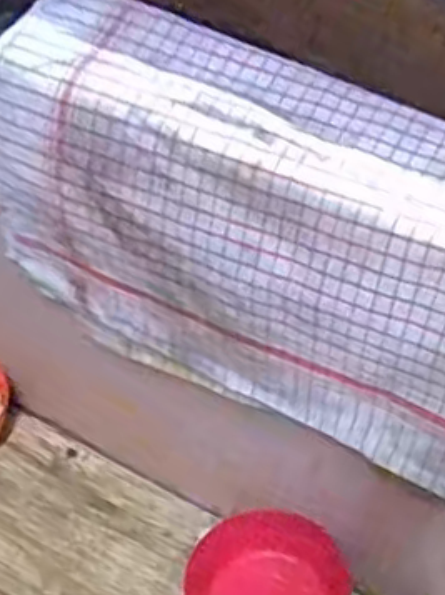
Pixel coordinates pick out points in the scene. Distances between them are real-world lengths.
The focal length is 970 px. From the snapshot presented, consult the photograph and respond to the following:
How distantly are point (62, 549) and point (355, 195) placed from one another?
1.412 feet

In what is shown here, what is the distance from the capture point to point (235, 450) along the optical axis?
2.297 feet

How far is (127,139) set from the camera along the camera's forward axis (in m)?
0.58

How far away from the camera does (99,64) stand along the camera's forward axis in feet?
1.95

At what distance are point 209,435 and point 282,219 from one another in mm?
221

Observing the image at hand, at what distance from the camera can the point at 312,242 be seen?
21.09 inches

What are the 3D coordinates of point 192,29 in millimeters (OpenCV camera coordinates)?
(-18, -157, 608)

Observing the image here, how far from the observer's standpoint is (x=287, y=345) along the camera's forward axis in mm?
581

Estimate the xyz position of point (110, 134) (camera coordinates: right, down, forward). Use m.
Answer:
(-0.064, -0.092, 0.579)

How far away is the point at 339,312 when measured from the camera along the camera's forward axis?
54.6cm

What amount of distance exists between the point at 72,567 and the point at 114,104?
393mm

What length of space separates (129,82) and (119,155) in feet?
0.14

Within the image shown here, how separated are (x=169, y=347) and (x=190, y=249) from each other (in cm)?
9.0

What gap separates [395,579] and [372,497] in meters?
0.09

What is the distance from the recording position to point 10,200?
0.66 m

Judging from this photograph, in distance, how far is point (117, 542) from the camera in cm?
80.3

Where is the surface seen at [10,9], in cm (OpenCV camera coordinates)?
(-13.3, -17.9, 65.0)

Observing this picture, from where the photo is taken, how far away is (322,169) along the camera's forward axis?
534mm
